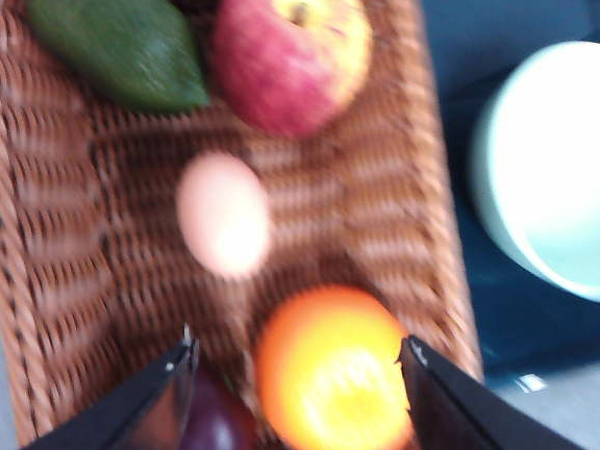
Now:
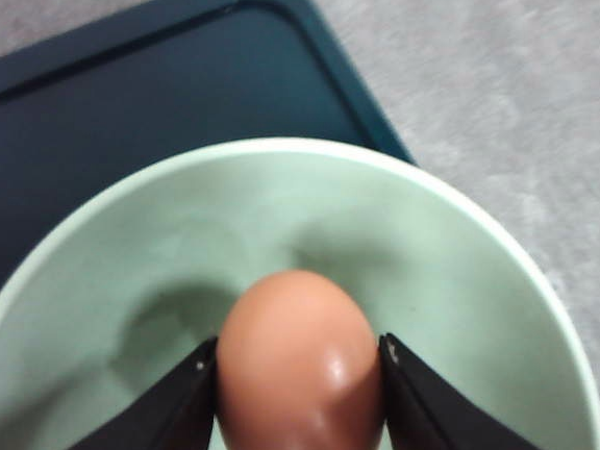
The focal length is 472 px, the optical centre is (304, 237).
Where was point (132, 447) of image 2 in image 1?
on the gripper
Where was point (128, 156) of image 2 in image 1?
[515, 40]
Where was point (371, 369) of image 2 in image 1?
moved
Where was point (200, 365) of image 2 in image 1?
on the gripper
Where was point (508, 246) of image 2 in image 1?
out of view
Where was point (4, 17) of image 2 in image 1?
out of view
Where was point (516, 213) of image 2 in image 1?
out of view
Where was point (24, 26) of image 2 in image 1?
out of view
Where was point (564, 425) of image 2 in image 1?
out of view
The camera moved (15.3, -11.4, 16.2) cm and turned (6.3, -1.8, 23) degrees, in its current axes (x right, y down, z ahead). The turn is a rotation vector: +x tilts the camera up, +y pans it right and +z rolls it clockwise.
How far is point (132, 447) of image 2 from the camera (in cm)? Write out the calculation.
Match in image 1: it moves with the camera, so can't triangulate
Depth ≈ 7.7 cm
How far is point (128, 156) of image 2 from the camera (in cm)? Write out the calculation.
Match in image 1: (515, 40)
Lens distortion: small
With the camera's turn undone = (515, 40) rotated by (-6.3, 1.8, -23) degrees = (441, 29)
Parallax in x = 441 − 128 = 313 px
Pixels from centre = 441 − 304 = 137 px
Depth = (focal length × move right − pixels from centre × move ahead) / parallax = (472 × 15.3 − 137 × 16.2) / 313 = (7221.6 − 2219.4) / 313 = 5002.2 / 313 = 16.0 cm
